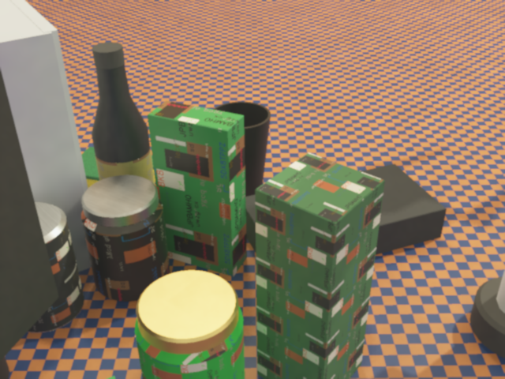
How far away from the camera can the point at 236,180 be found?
0.602 meters

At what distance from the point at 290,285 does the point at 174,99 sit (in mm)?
650

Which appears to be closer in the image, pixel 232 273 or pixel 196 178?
pixel 196 178

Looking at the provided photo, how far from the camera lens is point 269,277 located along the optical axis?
1.539 feet

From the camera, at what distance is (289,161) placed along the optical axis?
2.821ft

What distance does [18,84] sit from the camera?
0.535 metres

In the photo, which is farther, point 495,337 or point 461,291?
point 461,291

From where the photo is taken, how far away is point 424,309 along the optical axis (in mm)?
611

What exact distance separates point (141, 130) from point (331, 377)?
0.316 metres

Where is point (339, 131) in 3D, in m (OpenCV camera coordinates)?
(0.136, -0.090, 0.935)

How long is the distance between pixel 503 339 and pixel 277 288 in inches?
8.97

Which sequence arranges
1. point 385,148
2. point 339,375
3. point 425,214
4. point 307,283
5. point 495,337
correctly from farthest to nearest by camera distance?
point 385,148, point 425,214, point 495,337, point 339,375, point 307,283

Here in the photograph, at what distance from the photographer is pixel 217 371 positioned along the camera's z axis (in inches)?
16.71

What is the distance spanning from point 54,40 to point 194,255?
26.6 cm

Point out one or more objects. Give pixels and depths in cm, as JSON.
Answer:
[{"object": "jar", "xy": [190, 328], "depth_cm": 41.2}]

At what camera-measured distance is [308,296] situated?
44.9 cm

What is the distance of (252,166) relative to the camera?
74.3cm

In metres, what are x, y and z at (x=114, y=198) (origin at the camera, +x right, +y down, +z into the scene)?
(-0.134, 0.009, 0.585)
